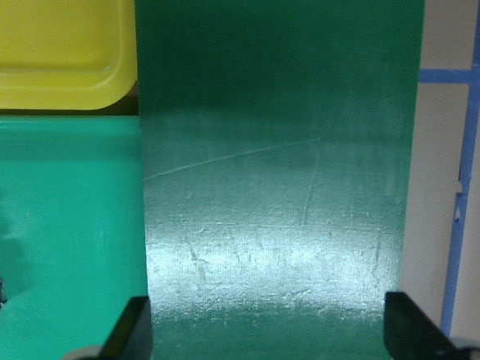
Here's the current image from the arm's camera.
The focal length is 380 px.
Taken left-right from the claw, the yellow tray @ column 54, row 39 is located 14 centimetres to the left.
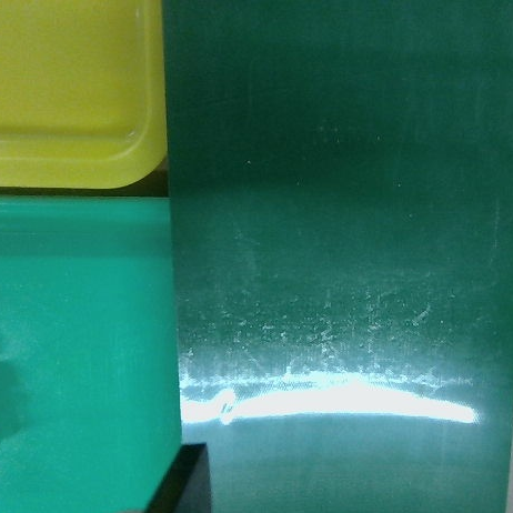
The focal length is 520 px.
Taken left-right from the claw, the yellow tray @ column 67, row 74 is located 14 centimetres to the left.
